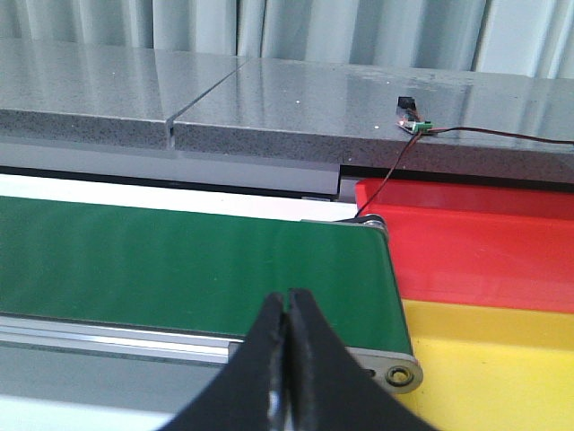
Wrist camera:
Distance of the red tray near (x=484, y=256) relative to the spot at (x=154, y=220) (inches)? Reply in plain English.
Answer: About 14 inches apart.
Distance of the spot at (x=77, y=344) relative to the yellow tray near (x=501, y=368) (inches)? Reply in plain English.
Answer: About 12 inches apart.
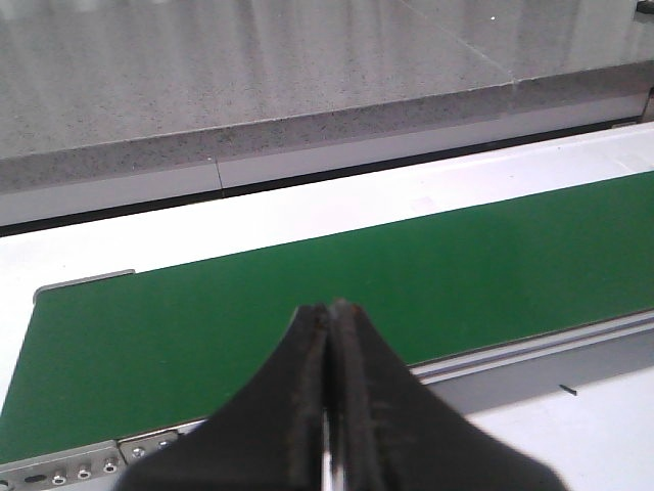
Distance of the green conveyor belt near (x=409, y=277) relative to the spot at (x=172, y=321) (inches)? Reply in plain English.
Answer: About 7 inches apart.
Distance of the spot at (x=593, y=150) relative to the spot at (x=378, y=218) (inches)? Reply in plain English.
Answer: About 13 inches apart.
